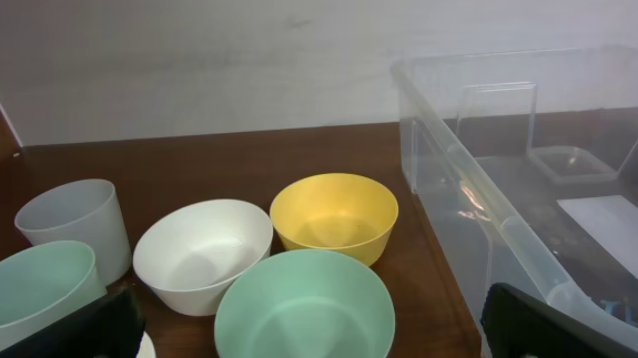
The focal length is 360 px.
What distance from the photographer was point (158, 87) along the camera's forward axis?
1.913ft

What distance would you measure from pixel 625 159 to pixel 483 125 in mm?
157

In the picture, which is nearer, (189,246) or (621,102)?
(189,246)

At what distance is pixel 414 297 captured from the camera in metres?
0.30

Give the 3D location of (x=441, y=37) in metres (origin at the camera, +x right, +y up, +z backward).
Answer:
(0.187, 0.218, -0.549)

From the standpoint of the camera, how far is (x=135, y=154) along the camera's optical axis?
578 mm

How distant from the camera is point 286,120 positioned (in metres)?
0.62

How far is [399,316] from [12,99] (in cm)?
69.6

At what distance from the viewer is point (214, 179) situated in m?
0.49

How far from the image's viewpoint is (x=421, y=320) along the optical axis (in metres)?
0.28

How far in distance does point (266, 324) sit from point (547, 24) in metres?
0.58

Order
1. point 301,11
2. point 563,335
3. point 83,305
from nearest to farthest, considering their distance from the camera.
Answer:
point 563,335 → point 83,305 → point 301,11

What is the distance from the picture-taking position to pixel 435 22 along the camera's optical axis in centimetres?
53.9

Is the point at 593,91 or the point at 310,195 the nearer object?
the point at 310,195

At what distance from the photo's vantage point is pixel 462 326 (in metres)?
0.27

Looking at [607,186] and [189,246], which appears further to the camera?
[607,186]

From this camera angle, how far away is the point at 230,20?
0.53m

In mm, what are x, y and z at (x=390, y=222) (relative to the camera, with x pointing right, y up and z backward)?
(66, -40, -336)

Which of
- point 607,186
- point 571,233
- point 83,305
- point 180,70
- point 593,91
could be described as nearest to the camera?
point 83,305

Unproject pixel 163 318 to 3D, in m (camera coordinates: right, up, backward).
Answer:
(-0.130, -0.117, -0.299)

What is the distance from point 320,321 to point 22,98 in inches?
24.95

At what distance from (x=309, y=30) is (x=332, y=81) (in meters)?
0.09

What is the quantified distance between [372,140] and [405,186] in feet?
0.46
